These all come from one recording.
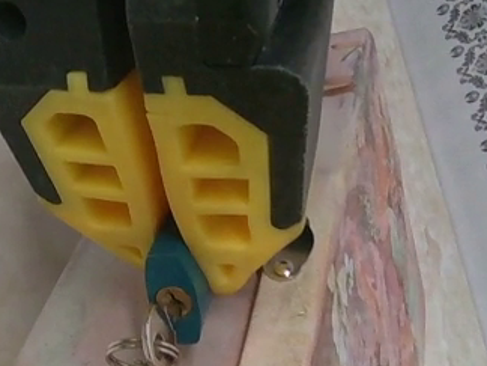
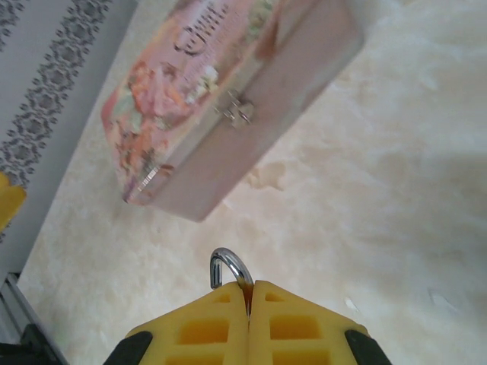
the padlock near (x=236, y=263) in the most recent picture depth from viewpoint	9.9 centimeters
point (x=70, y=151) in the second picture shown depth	68.3 centimeters
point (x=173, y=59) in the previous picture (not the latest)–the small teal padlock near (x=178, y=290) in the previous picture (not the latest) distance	5.7 centimeters
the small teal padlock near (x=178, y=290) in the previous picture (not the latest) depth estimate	12.5 centimeters
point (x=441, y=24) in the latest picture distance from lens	22.3 centimeters
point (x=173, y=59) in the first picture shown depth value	8.5 centimeters
